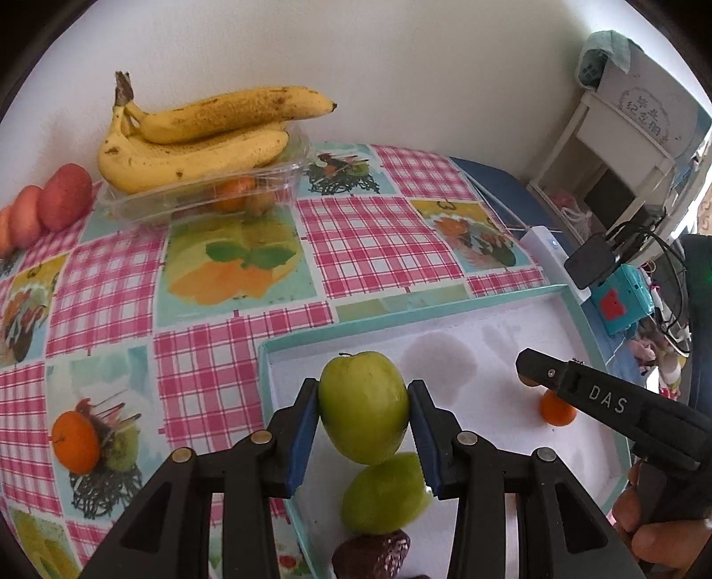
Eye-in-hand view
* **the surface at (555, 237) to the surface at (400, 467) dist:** 43.4 cm
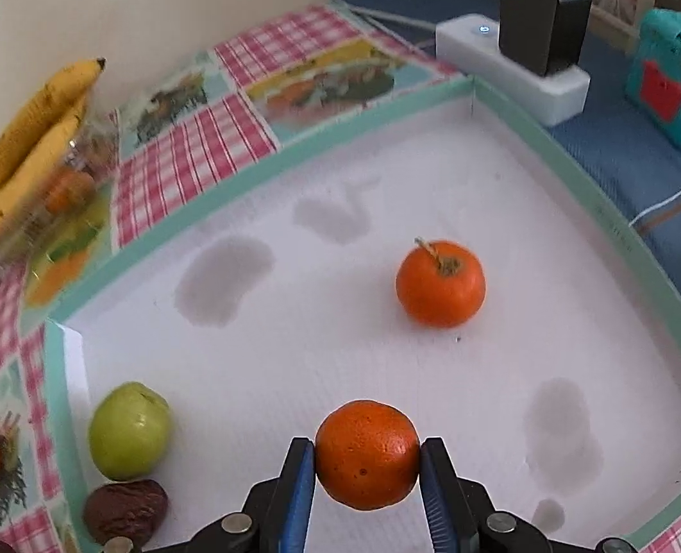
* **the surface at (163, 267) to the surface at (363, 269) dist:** 11.8 cm
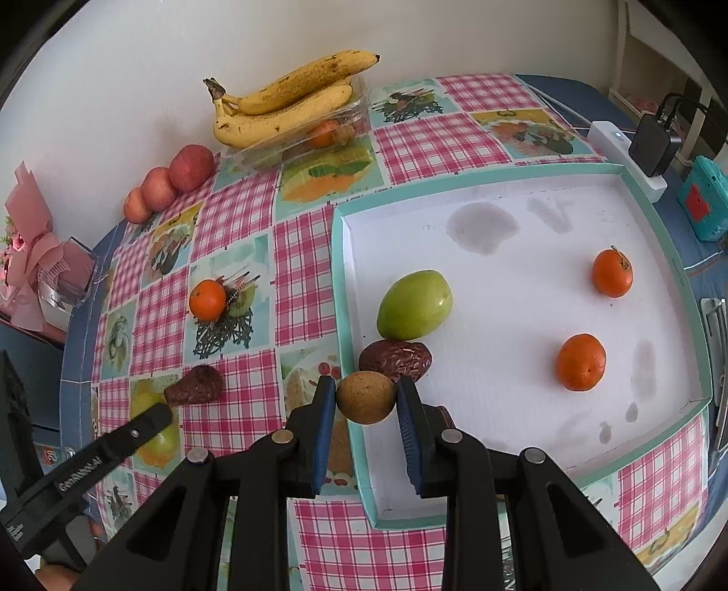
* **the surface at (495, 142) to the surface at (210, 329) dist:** 34.6 cm
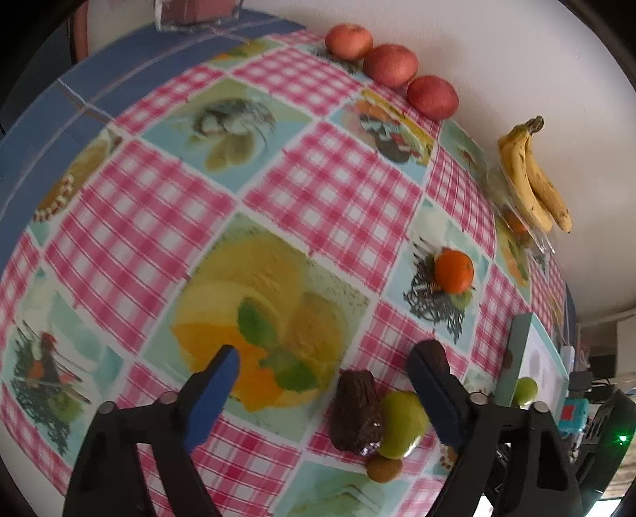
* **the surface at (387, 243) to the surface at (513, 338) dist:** 20.8 cm
